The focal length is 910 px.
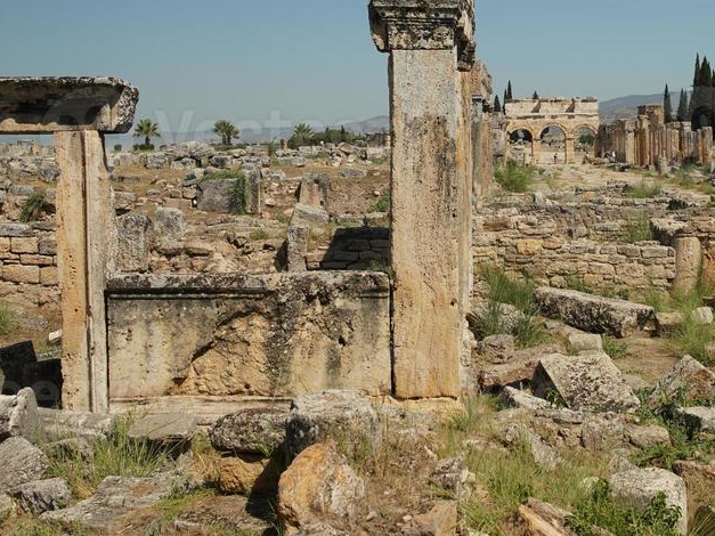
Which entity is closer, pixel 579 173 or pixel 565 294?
pixel 565 294

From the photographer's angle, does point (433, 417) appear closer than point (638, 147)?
Yes

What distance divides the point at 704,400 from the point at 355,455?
335cm

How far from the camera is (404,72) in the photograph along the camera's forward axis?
6449mm

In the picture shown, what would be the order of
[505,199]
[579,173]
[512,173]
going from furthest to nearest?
1. [579,173]
2. [512,173]
3. [505,199]

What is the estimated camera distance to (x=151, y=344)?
7.36 meters

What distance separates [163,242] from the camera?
39.9ft

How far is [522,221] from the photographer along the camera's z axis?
502 inches

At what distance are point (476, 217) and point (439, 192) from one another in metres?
6.07

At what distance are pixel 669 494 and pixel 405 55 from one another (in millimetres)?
3420

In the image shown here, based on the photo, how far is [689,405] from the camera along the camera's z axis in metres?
6.94

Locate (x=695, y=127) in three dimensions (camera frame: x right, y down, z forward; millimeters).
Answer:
(24380, -10074, 62893)

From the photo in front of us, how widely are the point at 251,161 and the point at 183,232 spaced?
18.1 metres

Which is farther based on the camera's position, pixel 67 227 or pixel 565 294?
pixel 565 294

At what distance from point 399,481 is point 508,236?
8.04m

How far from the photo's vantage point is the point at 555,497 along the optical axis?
196 inches

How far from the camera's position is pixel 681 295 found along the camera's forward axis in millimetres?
11484

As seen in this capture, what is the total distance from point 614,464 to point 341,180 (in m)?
15.2

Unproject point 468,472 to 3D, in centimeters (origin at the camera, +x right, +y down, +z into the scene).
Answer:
(63, 113, 520)

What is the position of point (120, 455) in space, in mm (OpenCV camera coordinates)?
(-1519, 1204, 6378)

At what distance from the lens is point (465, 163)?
7.27 m

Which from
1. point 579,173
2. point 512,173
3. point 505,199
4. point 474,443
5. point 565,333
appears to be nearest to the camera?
point 474,443

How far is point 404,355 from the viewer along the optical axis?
6846mm
